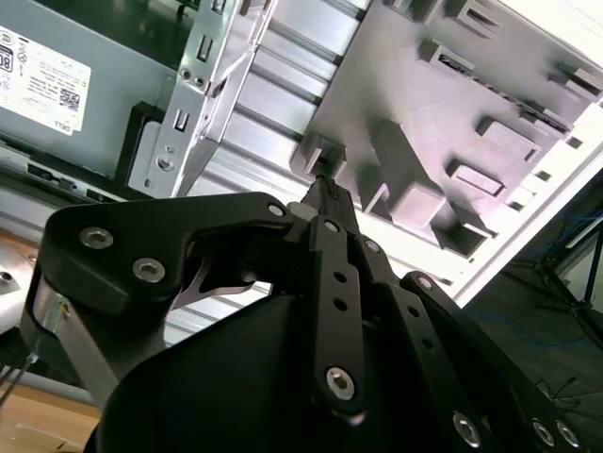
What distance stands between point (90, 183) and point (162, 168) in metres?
0.048

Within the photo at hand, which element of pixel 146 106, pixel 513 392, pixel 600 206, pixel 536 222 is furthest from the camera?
pixel 600 206

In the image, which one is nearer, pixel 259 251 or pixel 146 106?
pixel 259 251

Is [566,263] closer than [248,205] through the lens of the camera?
No

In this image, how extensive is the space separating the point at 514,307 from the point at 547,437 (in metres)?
1.732

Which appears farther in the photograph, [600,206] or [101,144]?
[600,206]

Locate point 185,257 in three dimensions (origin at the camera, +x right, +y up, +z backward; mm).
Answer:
(-26, -8, -84)

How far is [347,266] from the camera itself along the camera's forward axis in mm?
103

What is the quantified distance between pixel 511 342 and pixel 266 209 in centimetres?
190.9

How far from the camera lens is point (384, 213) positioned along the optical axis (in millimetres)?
371

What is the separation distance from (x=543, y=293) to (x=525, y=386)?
1.396 m

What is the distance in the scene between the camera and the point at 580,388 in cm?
185.1

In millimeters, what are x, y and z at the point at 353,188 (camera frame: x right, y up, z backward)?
(55, 36, -387)

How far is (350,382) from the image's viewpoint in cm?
6.8

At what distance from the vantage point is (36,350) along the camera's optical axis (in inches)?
3.37

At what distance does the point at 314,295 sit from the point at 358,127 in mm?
293

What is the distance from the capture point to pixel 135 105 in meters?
0.191

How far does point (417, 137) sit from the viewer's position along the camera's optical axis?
0.355 meters

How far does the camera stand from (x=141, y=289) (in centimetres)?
7.1

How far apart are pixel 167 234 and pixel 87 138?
0.162 m

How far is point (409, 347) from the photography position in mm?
83

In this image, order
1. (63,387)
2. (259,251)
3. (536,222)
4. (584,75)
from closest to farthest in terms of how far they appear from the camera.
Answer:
1. (259,251)
2. (584,75)
3. (536,222)
4. (63,387)

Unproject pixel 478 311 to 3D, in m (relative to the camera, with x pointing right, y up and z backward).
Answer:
(0.754, -0.375, -1.574)
